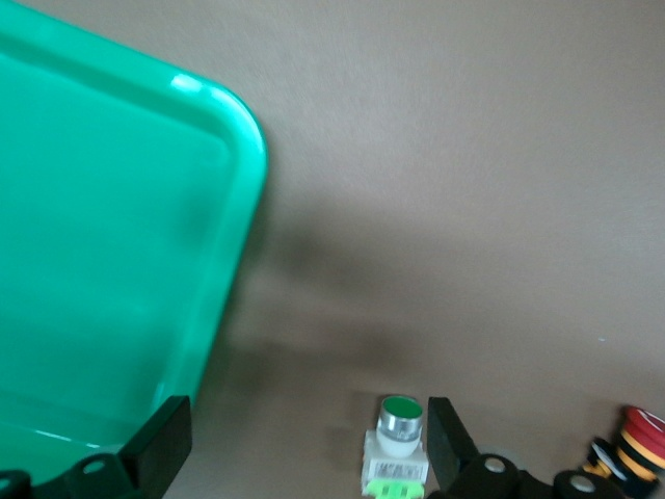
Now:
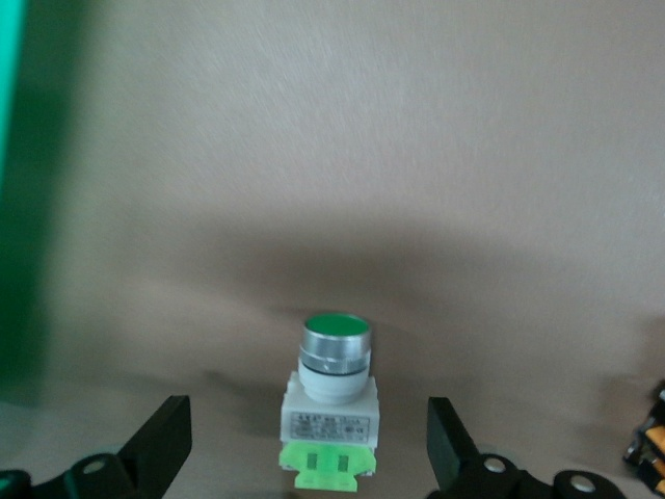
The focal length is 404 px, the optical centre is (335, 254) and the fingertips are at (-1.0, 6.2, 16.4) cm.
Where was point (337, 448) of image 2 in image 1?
[401, 483]
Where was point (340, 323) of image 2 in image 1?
[404, 406]
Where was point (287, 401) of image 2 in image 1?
[370, 453]
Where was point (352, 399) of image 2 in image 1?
[411, 454]
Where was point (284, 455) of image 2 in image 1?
[368, 487]
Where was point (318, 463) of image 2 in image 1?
[389, 491]
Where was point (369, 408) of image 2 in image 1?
[421, 459]
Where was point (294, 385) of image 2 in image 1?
[372, 441]
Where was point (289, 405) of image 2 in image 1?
[374, 458]
